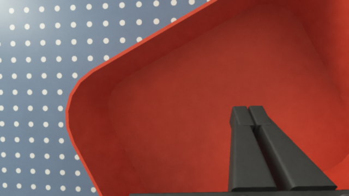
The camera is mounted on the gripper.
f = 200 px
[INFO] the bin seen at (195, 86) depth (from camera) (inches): 7.4
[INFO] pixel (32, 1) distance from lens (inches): 8.1
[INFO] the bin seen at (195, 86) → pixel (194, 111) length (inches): 1.0
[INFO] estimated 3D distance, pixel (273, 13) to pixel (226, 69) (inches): 2.5
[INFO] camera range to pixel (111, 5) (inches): 7.7
